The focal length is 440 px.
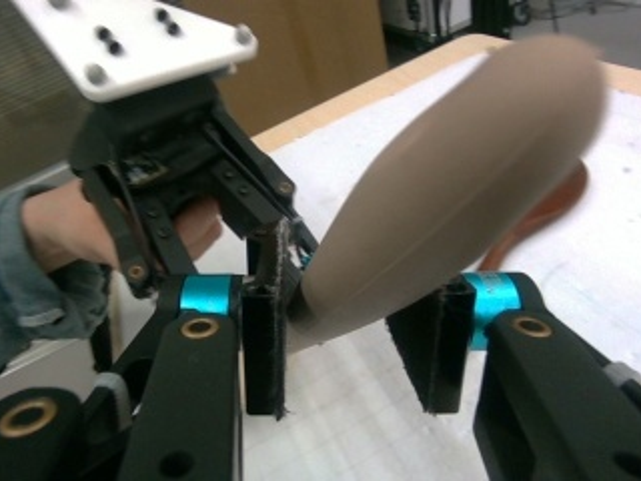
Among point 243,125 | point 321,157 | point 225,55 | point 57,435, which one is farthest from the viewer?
point 243,125

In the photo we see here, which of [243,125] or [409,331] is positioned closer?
[409,331]

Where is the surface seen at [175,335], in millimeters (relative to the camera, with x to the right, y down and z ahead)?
(-22, 15, 66)

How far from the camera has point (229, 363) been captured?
0.199ft

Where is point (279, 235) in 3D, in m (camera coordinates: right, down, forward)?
(-0.010, -0.001, 0.101)

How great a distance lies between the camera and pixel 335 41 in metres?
1.783

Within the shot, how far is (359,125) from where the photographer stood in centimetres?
51.0

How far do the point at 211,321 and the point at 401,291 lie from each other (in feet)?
0.104

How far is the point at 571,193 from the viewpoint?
0.327m

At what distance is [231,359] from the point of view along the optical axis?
61mm

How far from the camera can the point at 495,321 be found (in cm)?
7.3

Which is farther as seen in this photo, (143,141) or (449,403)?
(143,141)

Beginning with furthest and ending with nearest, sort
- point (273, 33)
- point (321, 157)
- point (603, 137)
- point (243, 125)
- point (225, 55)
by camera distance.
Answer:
1. point (243, 125)
2. point (273, 33)
3. point (321, 157)
4. point (603, 137)
5. point (225, 55)

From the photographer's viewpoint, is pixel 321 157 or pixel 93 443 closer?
pixel 93 443

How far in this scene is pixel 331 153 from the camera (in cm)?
48.2

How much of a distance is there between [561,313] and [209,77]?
24.3 centimetres

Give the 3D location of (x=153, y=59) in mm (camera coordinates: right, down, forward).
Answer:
(-55, -59, 138)

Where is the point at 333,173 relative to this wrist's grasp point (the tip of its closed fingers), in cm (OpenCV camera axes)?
(1.1, -7.6, 34.0)

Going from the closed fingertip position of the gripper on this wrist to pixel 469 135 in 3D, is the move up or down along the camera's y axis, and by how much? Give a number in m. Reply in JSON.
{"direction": "up", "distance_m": 0.018}

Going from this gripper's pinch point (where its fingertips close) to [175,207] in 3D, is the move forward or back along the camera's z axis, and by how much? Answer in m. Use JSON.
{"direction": "forward", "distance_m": 0.089}

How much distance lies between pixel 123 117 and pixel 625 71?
1.695 feet

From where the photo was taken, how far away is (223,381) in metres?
0.057

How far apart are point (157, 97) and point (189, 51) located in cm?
2.1

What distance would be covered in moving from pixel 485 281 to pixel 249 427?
224 millimetres

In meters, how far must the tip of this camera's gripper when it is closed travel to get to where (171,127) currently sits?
0.095

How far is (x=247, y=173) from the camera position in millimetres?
202

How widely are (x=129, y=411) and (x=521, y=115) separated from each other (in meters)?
0.069
